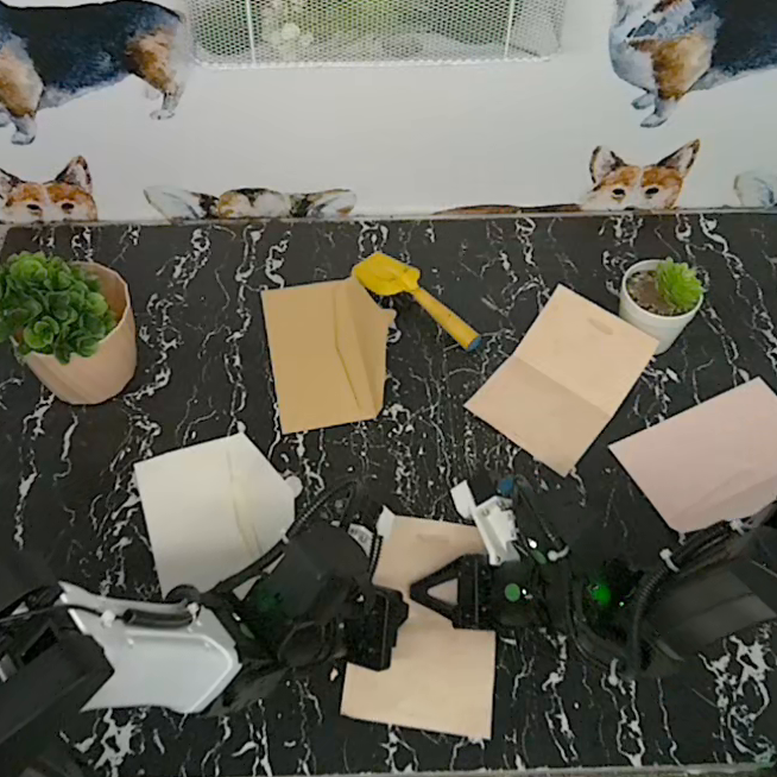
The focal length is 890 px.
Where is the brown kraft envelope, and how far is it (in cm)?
(329, 341), 110.5 cm
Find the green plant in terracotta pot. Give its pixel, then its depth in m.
(75, 323), 0.929 m
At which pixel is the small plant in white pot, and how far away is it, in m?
(664, 295), 1.027 m
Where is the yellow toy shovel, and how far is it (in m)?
(389, 277), 1.151 m
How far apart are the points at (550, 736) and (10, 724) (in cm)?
54.5
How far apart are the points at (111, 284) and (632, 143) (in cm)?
70.2
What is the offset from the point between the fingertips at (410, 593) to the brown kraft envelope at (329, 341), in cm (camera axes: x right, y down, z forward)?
-8.8, -24.5, 20.5
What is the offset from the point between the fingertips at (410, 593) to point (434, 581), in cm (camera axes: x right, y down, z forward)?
2.2, -1.9, -2.3
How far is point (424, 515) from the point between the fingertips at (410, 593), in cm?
9.0
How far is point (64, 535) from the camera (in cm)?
94.9
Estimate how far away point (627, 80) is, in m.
1.122
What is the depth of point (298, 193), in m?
1.247
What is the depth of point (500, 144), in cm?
121.0
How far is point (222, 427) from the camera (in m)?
1.029
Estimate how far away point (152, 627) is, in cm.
53.9
